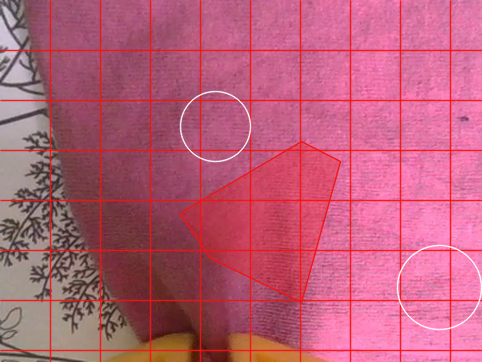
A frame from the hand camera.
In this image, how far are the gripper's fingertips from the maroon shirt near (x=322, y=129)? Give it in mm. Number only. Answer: 48
